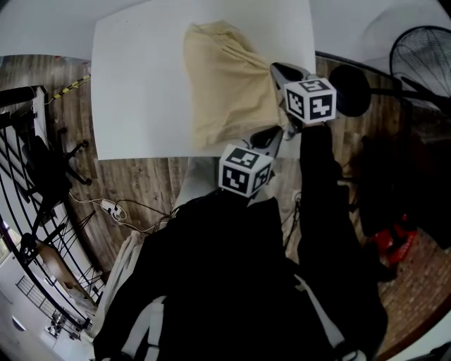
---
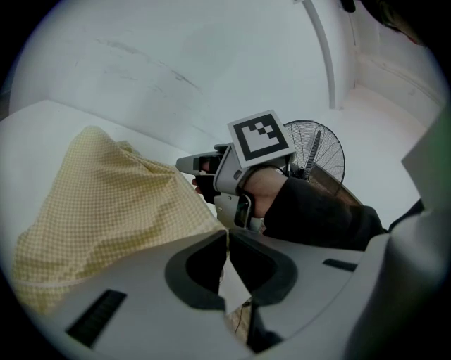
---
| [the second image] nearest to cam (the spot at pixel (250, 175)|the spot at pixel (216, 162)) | spot at pixel (250, 175) |
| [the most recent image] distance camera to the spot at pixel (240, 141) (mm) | 115 |
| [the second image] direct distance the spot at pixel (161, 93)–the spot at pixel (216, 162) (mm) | 436 |
